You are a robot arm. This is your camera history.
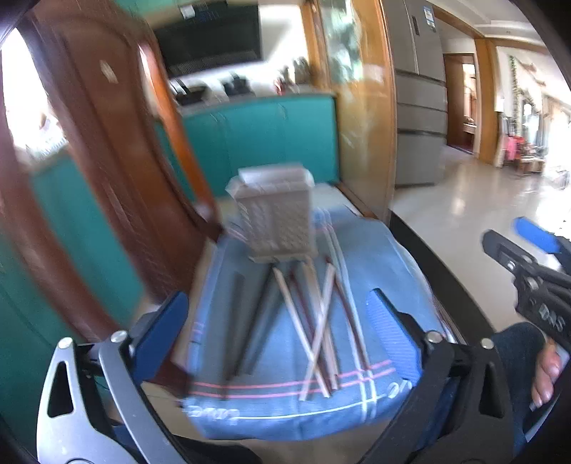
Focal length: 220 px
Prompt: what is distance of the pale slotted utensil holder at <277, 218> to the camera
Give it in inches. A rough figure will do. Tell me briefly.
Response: 15 inches, roughly.

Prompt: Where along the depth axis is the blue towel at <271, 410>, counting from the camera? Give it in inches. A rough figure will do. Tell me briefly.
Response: Looks like 8 inches.

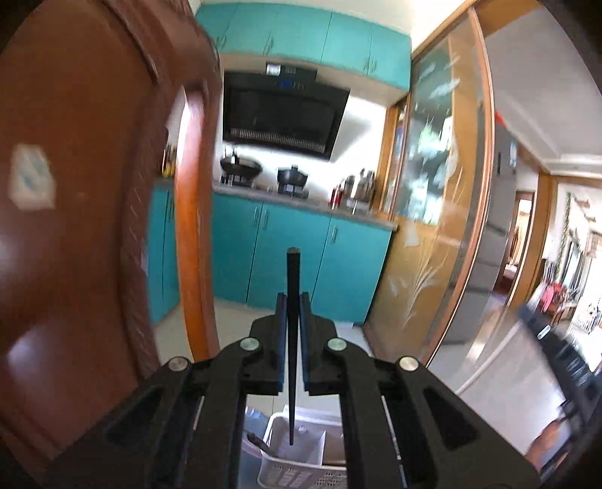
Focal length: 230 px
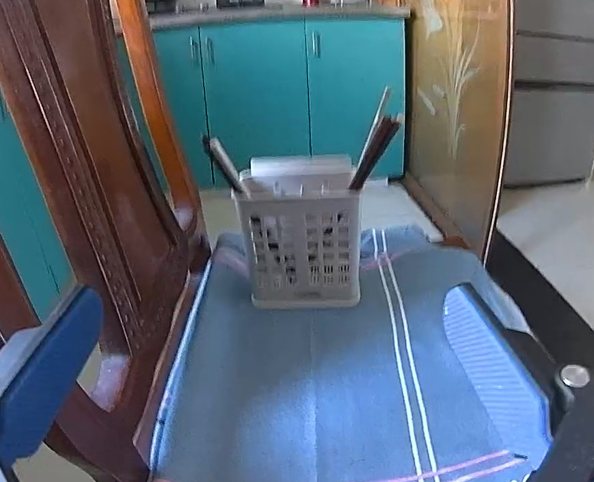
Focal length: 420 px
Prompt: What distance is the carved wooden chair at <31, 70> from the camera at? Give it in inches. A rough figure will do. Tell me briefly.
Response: 9 inches from the camera.

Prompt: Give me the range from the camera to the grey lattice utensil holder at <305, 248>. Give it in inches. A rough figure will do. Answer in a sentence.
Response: I'd say 19 inches.

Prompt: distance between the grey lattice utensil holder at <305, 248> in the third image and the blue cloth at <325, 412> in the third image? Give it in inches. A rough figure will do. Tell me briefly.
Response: Just about 7 inches.

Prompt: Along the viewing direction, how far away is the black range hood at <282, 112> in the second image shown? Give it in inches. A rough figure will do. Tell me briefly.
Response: Close to 59 inches.

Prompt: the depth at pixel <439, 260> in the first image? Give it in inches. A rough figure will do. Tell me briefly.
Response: Depth: 36 inches.

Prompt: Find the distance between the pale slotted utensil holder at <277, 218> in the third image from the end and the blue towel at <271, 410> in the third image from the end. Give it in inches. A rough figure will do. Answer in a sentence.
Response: It comes to 12 inches.

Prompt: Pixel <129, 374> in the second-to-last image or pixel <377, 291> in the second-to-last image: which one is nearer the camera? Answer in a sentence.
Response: Pixel <129, 374> in the second-to-last image sits closer.

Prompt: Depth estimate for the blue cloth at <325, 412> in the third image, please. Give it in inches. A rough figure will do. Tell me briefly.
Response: Approximately 15 inches.

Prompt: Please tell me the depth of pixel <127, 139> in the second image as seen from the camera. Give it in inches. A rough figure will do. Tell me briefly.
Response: Close to 4 inches.

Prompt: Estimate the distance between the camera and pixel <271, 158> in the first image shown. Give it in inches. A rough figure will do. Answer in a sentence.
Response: I'd say 62 inches.

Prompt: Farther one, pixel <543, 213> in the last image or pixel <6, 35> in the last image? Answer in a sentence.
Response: Pixel <543, 213> in the last image lies farther out.

